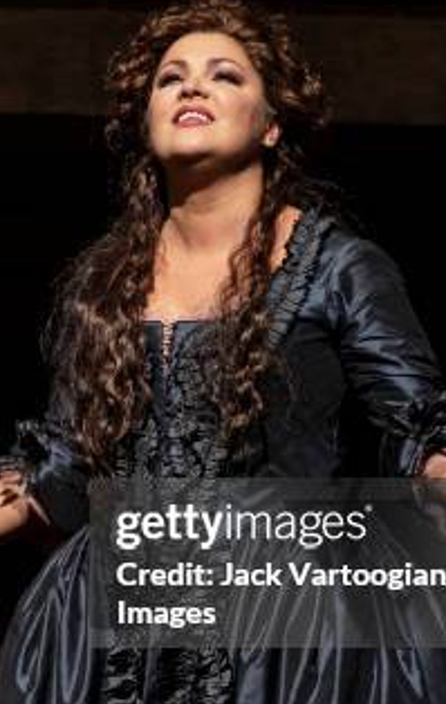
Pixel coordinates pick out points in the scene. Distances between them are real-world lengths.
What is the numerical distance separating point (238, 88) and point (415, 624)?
933 mm

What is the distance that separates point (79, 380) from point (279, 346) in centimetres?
33

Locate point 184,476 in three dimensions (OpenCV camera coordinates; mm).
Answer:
(-54, 177, 6091)

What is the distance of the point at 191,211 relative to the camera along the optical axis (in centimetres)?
643

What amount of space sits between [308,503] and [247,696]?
1.16 feet

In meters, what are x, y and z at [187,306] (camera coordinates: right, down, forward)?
(-0.05, -0.07, 6.31)

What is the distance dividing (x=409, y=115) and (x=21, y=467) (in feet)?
5.21

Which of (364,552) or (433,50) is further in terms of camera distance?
(433,50)

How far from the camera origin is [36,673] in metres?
6.07

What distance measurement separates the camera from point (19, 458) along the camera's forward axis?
6.43m

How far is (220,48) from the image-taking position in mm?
6529

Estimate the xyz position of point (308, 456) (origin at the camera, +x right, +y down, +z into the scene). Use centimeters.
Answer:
(12, 15, 617)

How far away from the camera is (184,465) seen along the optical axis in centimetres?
611

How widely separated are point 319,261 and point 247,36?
504mm

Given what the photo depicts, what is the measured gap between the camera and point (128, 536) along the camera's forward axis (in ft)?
19.9

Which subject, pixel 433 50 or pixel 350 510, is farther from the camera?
pixel 433 50

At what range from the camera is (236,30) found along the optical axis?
6.60 m

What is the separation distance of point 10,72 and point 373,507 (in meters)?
1.90

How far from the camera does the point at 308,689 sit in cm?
586

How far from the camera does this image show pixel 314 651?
233 inches
